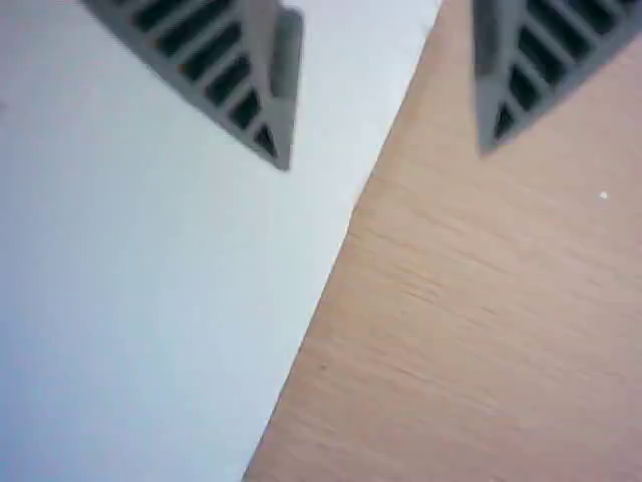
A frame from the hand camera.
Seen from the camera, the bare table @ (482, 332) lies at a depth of 9.5 inches.
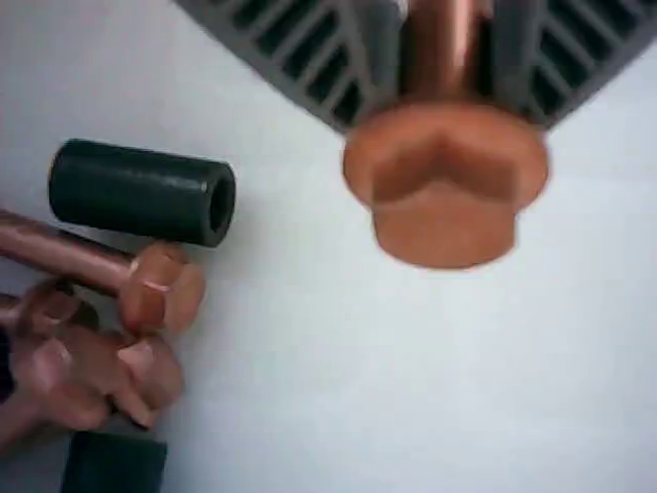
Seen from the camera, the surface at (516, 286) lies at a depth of 8.7 inches.
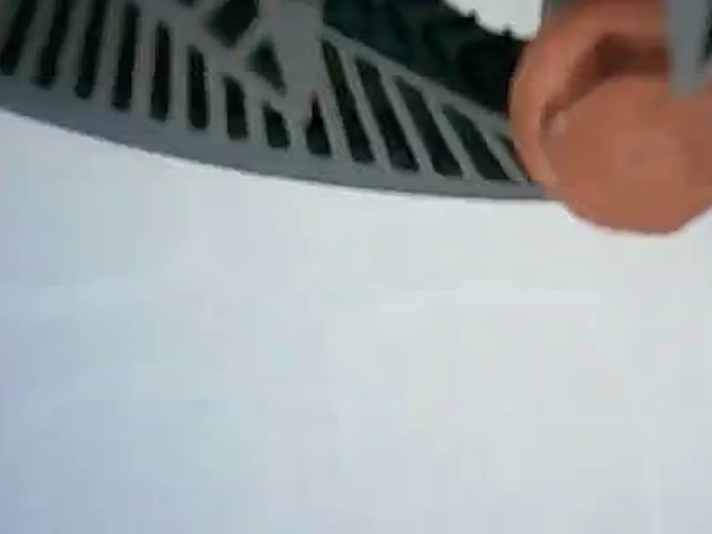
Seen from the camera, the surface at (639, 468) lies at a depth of 10.3 inches.
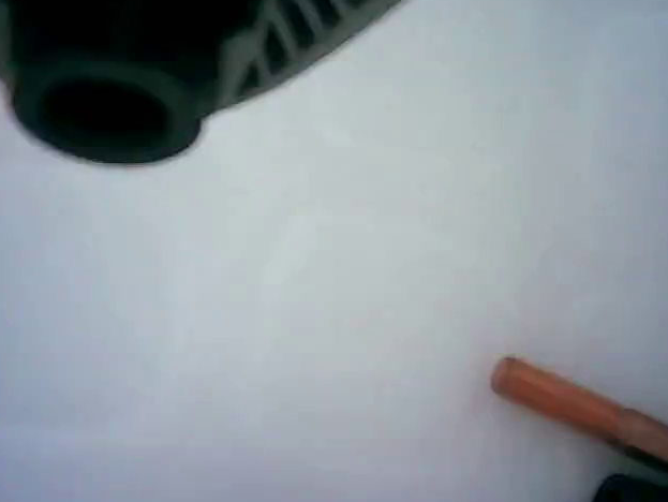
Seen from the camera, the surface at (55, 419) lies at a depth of 10.1 inches.
